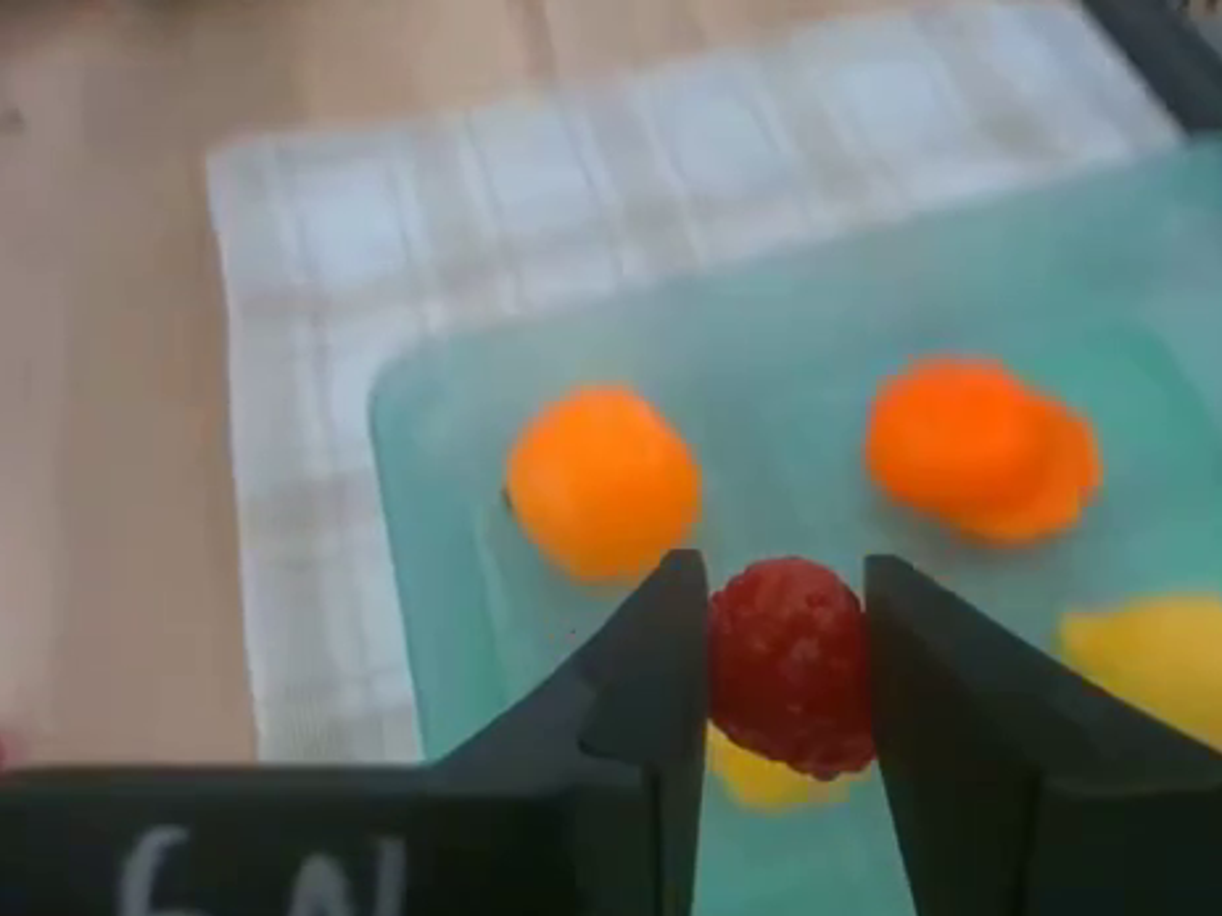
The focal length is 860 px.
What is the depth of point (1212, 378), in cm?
28.2
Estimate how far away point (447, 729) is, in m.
0.238
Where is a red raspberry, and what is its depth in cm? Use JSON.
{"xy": [787, 658], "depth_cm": 9.9}
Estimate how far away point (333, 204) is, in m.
0.327
